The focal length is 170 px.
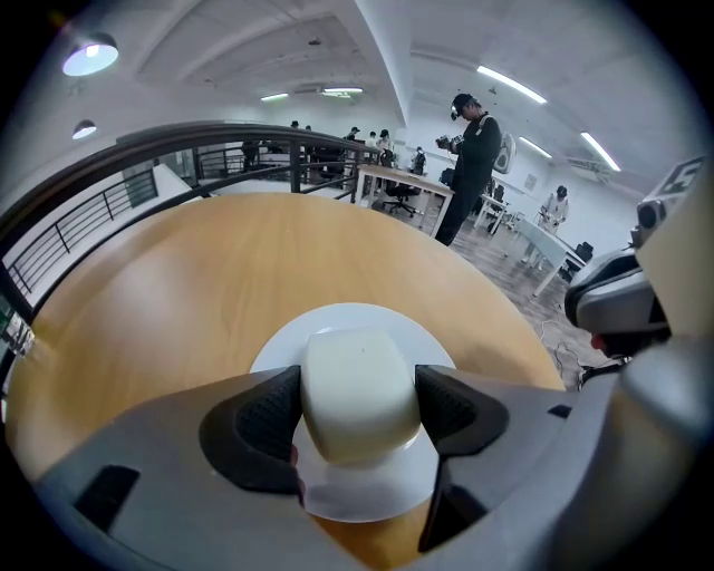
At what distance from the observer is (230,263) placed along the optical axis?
0.176 metres

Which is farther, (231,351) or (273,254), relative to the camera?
(273,254)

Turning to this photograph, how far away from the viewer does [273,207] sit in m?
0.320

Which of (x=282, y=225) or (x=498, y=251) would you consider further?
(x=498, y=251)

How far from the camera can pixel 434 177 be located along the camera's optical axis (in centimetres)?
527.5

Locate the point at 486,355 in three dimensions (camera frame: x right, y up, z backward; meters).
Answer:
(0.128, -0.071, -0.137)

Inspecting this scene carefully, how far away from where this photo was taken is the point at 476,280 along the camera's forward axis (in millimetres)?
235

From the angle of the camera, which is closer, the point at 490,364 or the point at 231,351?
the point at 231,351

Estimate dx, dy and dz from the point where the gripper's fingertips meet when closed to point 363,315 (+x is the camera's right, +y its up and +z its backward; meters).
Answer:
(-0.004, 0.027, -0.035)

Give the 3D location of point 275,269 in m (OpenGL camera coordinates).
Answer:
(-0.095, 0.017, -0.180)

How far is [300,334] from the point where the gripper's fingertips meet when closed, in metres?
0.056

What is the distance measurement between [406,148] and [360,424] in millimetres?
6945

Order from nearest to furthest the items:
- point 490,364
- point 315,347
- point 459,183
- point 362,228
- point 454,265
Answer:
point 315,347
point 490,364
point 454,265
point 362,228
point 459,183

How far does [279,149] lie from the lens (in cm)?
343.2

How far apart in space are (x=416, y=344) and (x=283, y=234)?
0.231m

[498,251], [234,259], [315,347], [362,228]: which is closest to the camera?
[315,347]

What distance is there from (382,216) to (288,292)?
28.5cm

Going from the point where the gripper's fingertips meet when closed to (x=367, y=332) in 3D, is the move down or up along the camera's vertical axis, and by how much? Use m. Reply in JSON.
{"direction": "up", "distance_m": 0.025}

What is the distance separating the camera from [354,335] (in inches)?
3.78

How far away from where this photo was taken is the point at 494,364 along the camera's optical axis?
0.130m

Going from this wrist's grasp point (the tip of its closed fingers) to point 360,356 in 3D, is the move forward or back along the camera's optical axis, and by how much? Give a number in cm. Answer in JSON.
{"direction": "back", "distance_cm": 2.5}

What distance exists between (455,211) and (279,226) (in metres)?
1.890

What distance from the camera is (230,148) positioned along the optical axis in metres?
3.445

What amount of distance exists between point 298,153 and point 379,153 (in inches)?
88.35

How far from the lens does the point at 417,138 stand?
448.6 cm

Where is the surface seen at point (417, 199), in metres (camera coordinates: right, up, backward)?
(1.396, 2.033, -3.621)

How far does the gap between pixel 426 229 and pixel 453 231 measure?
96.0 cm
